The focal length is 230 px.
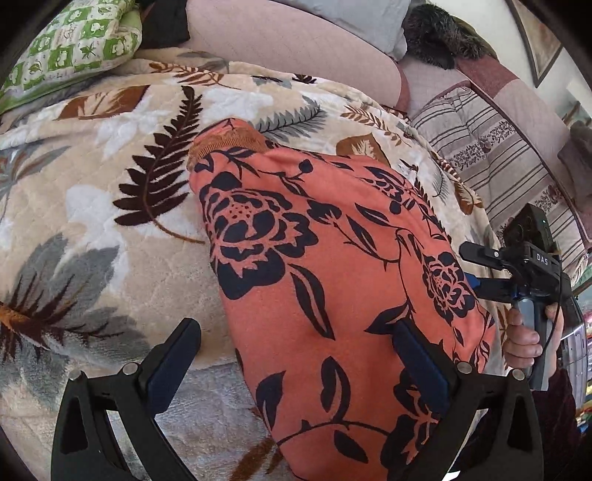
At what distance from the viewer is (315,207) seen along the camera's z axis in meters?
0.129

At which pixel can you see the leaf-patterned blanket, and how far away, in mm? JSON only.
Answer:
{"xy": [111, 167], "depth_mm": 136}

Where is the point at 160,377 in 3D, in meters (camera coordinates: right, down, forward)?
(-0.050, 0.046, 0.064)

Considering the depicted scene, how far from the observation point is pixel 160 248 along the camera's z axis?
13.0cm

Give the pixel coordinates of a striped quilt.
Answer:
[500, 159]

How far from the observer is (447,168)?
52.8cm

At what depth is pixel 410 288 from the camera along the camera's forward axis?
5.05 inches

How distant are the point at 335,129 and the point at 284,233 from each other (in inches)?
11.87

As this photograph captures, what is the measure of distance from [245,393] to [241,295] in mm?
60

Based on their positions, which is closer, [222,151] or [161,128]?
[222,151]

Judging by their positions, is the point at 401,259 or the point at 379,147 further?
the point at 379,147

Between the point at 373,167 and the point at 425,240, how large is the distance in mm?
105

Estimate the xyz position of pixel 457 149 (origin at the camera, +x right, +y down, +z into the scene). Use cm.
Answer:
(49.5, -31.9, 50.5)

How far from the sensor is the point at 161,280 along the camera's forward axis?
12.0 cm

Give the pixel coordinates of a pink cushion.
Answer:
(296, 41)

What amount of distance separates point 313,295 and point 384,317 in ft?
0.139

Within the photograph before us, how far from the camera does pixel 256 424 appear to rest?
0.098 metres

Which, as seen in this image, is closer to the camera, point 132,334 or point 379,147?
point 132,334

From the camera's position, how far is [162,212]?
0.466ft

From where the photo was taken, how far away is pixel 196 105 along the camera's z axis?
219 mm
